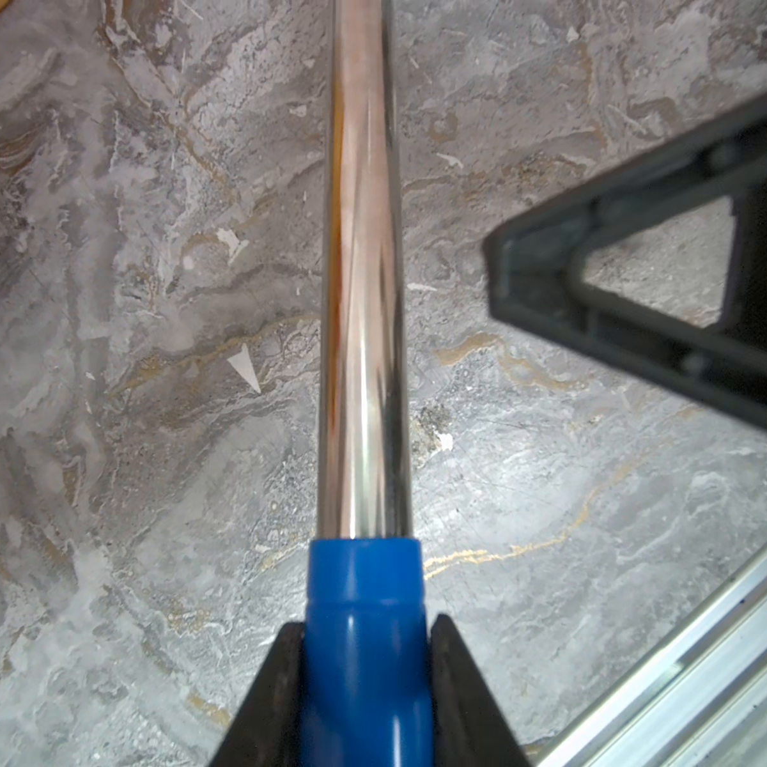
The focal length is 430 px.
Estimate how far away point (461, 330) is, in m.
0.194
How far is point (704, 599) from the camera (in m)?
0.217
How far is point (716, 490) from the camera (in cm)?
21.5
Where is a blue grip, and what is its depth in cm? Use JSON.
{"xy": [365, 714], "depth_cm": 6.7}
